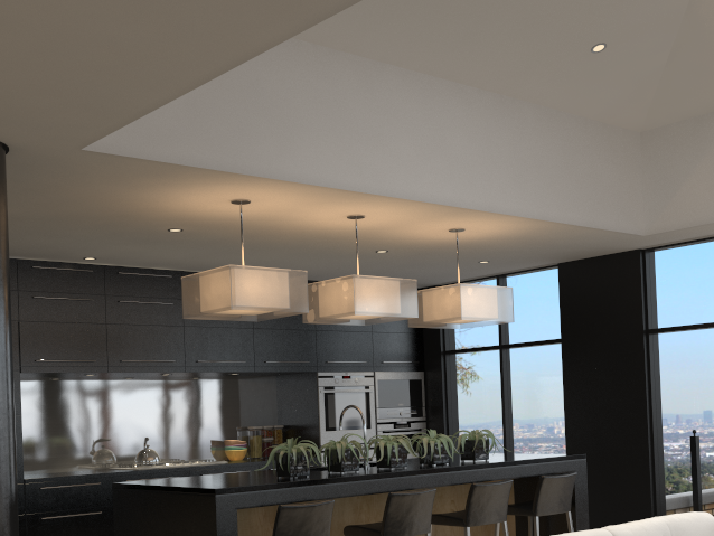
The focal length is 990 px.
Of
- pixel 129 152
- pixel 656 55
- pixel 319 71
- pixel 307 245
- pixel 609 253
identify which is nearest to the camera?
pixel 129 152

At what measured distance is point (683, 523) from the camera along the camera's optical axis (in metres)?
5.17

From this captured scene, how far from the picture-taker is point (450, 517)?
6.20 meters

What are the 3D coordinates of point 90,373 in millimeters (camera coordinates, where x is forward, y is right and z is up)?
(8059, -2172, -859)

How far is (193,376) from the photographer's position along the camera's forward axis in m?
9.36

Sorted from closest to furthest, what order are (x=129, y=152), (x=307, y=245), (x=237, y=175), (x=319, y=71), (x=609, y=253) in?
(x=129, y=152) → (x=237, y=175) → (x=319, y=71) → (x=307, y=245) → (x=609, y=253)

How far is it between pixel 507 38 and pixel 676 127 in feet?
6.87

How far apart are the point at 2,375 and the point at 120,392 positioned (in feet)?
14.5

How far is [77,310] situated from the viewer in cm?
800

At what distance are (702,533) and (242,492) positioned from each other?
2514 millimetres

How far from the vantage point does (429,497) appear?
5820 mm

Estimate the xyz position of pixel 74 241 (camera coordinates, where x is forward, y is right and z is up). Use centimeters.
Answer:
(716, -200, 18)

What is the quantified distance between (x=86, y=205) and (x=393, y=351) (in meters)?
4.68

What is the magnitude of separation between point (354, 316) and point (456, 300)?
772 millimetres

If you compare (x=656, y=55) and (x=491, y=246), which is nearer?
(x=656, y=55)

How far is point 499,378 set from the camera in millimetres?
9681

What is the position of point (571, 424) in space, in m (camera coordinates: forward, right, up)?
(8.84, 1.95, -1.42)

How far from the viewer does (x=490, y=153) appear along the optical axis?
266 inches

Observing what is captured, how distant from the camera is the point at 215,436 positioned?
30.9 feet

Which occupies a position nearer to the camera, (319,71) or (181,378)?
(319,71)

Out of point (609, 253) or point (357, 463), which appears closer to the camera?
point (357, 463)

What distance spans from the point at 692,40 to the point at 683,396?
295 centimetres

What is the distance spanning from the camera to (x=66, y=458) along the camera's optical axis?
27.7 feet
